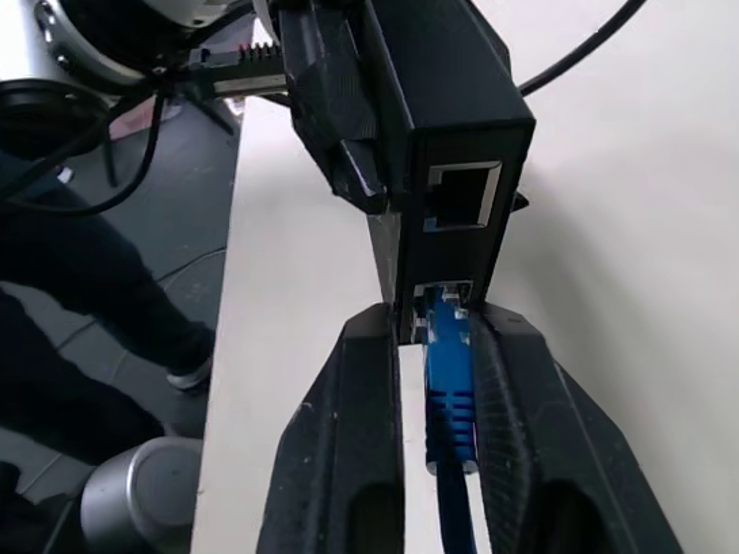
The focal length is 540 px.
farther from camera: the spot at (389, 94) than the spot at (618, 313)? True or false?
false
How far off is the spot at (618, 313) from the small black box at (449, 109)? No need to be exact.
Straight line: 16 cm.
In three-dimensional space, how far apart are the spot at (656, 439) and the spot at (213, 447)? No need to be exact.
Around 17 cm.
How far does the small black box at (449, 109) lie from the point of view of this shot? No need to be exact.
8 cm or so.
